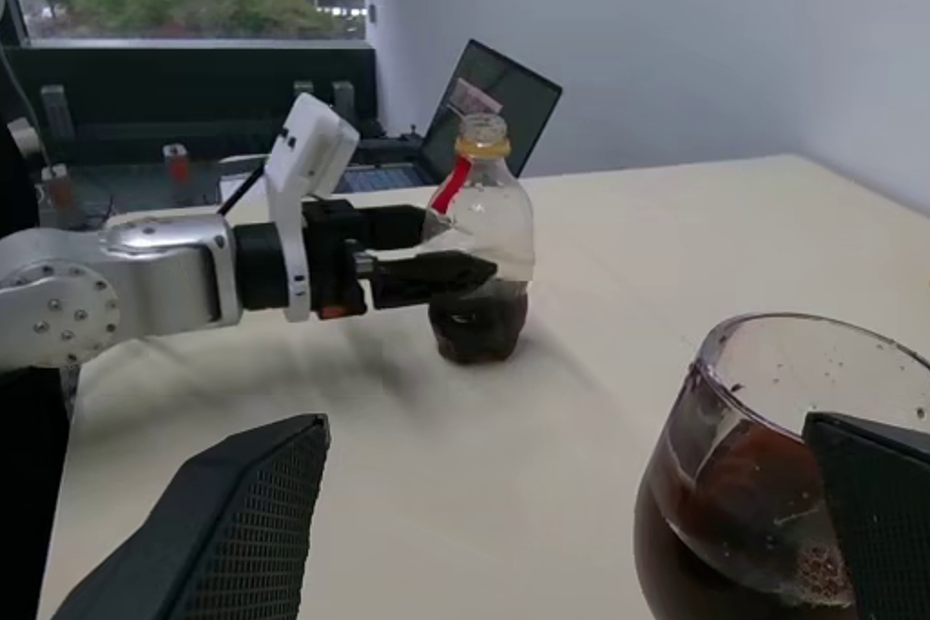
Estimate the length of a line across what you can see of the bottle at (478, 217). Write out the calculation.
Real size ≈ 15.5 cm
Opposite edges: (478, 115), (478, 361)
Apparent size = 361 − 115 = 246 px
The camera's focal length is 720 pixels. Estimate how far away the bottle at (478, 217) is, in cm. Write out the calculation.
Depth = focal length × real size ÷ apparent size = 720 × 15.5 ÷ 246 = 45.4 cm
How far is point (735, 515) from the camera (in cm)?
17.3
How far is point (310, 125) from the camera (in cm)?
36.5
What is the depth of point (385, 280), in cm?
41.5
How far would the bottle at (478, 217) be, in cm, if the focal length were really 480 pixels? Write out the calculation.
Depth = focal length × real size ÷ apparent size = 480 × 15.5 ÷ 246 = 30.2 cm
